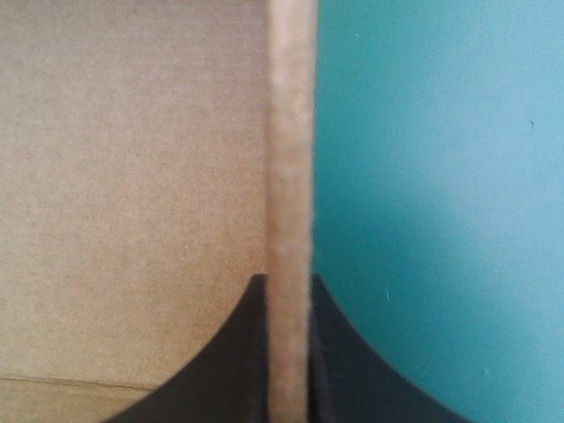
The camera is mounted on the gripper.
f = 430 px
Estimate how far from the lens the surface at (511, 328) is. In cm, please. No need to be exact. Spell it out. Twenty-nine centimetres
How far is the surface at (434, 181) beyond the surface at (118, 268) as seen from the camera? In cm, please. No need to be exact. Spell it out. Sixteen centimetres
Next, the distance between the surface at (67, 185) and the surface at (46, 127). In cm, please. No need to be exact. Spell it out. Two centimetres
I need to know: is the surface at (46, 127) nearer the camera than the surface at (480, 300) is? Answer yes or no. Yes
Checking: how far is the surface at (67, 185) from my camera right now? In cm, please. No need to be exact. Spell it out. Sixteen centimetres
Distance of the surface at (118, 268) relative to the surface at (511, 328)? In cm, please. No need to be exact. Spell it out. Twenty-five centimetres
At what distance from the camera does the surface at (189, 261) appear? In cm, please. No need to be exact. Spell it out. Sixteen centimetres
